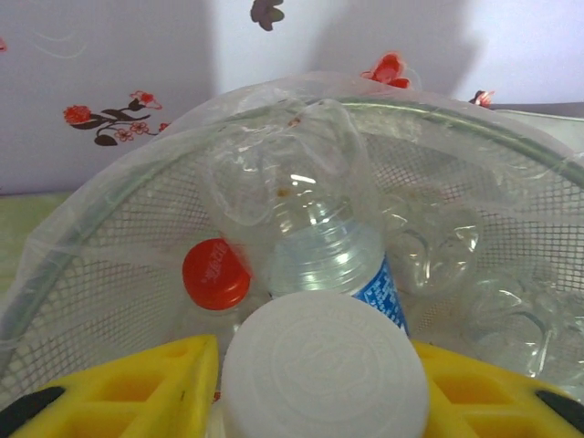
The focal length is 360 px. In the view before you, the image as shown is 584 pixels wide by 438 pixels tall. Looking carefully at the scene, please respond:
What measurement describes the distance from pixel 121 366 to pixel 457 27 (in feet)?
1.470

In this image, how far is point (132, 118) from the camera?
40.6cm

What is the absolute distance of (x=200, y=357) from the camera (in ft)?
0.264

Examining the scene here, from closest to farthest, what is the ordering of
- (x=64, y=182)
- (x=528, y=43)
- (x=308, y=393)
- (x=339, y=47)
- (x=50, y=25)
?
(x=308, y=393) → (x=50, y=25) → (x=339, y=47) → (x=528, y=43) → (x=64, y=182)

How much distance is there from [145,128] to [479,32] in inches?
15.60

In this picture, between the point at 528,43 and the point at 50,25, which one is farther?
the point at 528,43

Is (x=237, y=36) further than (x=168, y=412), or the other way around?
(x=237, y=36)

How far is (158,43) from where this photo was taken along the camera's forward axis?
342 mm

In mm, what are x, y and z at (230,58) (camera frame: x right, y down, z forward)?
(-64, -166, 370)

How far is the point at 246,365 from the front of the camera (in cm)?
6.6

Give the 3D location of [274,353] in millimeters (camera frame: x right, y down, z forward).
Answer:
(-3, 25, 67)

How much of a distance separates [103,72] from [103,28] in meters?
0.046

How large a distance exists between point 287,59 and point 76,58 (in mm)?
208

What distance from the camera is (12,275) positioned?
0.392m

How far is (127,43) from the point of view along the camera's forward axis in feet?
1.105

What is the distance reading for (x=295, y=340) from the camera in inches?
2.74

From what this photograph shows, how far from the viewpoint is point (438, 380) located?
0.231 feet
